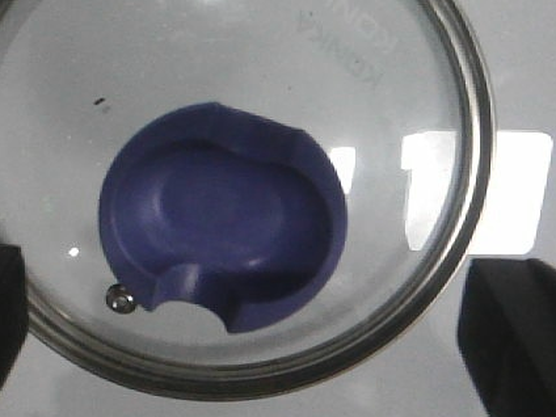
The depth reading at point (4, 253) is 98 mm.
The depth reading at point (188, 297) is 170 mm.
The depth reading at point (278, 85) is 208 mm.
